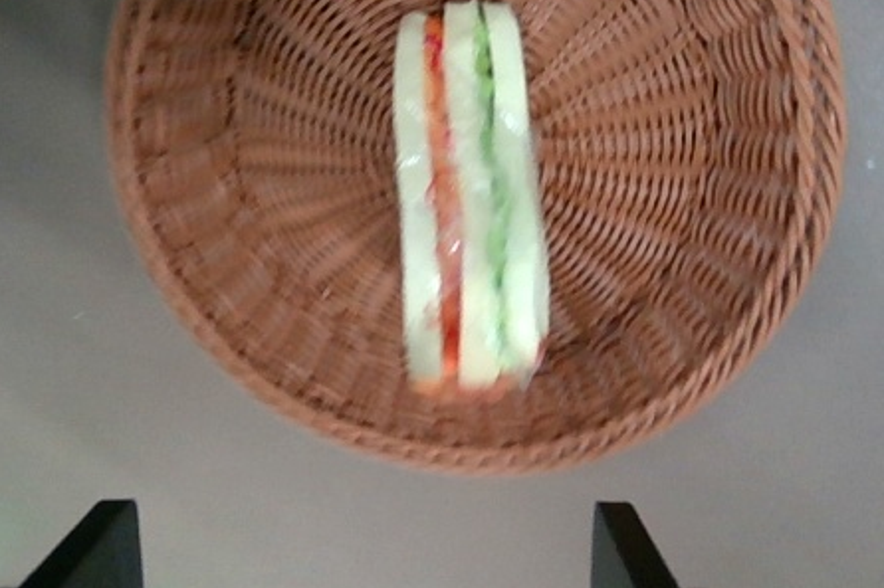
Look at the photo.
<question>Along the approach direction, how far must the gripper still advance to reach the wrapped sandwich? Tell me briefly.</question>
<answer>Approx. 122 millimetres.</answer>
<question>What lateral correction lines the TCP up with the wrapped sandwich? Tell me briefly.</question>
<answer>27 millimetres right.</answer>
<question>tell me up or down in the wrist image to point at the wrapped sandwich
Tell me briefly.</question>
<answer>Direction: up.</answer>
